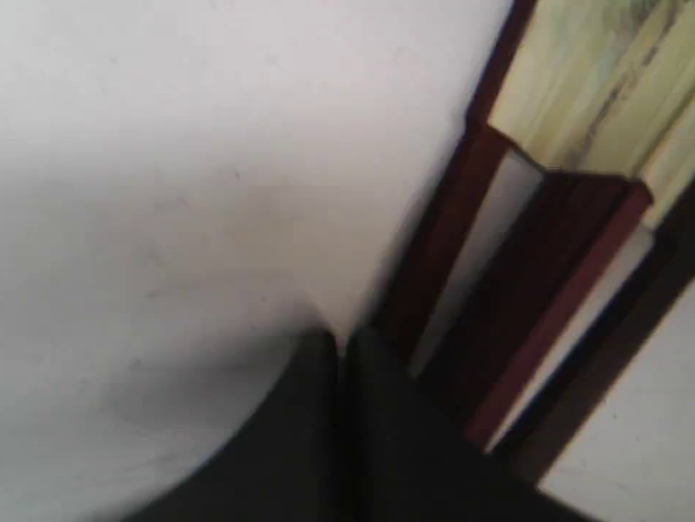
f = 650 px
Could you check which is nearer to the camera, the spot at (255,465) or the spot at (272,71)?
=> The spot at (255,465)
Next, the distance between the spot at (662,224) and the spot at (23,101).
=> Around 13.5 centimetres
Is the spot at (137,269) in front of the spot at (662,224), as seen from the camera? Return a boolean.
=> True
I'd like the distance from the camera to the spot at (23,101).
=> Around 9.5 centimetres
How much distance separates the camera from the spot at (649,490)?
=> Around 17.3 centimetres
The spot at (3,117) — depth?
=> Around 9.5 centimetres
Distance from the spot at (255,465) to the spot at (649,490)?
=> Around 13.7 centimetres
